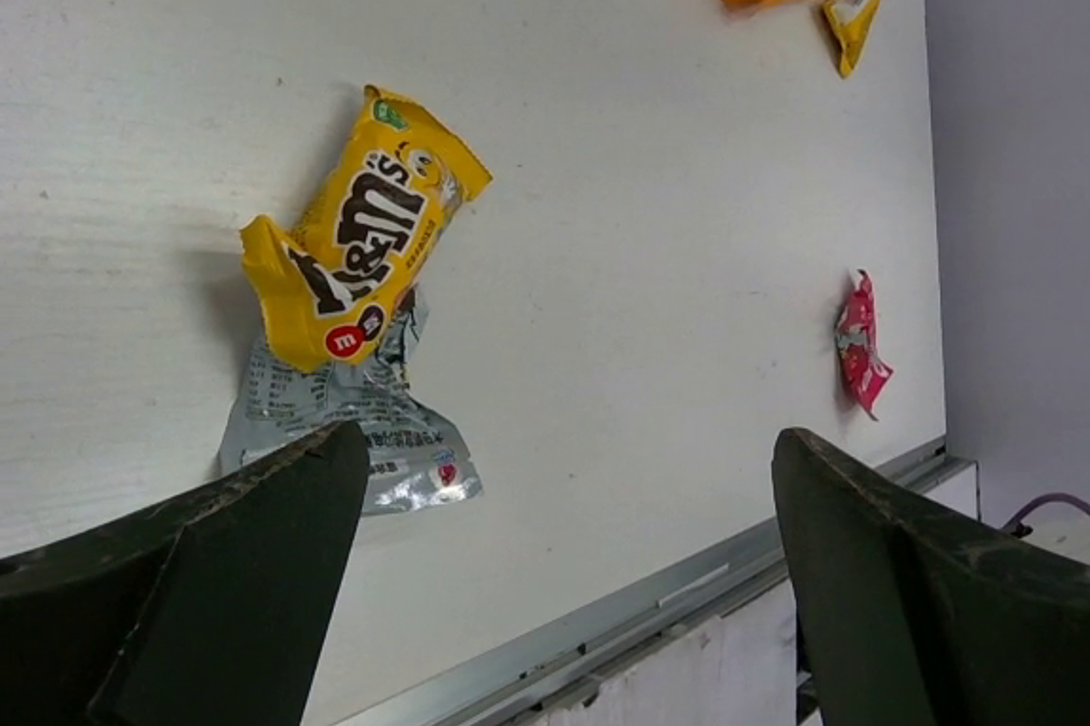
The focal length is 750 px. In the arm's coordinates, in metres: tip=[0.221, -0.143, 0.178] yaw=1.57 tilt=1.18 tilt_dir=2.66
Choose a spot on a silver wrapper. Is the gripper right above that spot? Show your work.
Silver wrapper: pixel (423, 469)
Spot straight below the gripper: (241, 428)
Error right in the image: about 0.059 m
Error up in the image: about -0.015 m
Image right, in the arm's axes = (cos(yaw), sin(yaw)) = (cos(1.57), sin(1.57)) = (0.001, 1.000)
Image up, in the arm's axes = (-sin(yaw), cos(yaw)) = (-1.000, 0.001)
Move = error right * image right + error up * image up = 0.059 * (0.001, 1.000) + (-0.015) * (-1.000, 0.001) = (0.015, 0.059) m
New position = tip + move = (0.221, -0.143) + (0.015, 0.059) = (0.236, -0.084) m
Distance to move = sqrt(0.015^2 + 0.059^2) = 0.061 m
Lined up (within 0.02 m)? 0.061 >= 0.02, so no
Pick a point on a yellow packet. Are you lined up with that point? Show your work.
Yellow packet: pixel (330, 279)
Spot straight below the gripper: (241, 428)
Error right in the image: about 0.009 m
Error up in the image: about 0.048 m
Image right, in the arm's axes = (cos(yaw), sin(yaw)) = (cos(1.57), sin(1.57)) = (0.001, 1.000)
Image up, in the arm's axes = (-sin(yaw), cos(yaw)) = (-1.000, 0.001)
Move = error right * image right + error up * image up = 0.009 * (0.001, 1.000) + 0.048 * (-1.000, 0.001) = (-0.048, 0.009) m
New position = tip + move = (0.221, -0.143) + (-0.048, 0.009) = (0.173, -0.134) m
Distance to move = sqrt((-0.048)^2 + 0.009^2) = 0.049 m
Lined up (within 0.02 m)? 0.049 >= 0.02, so no
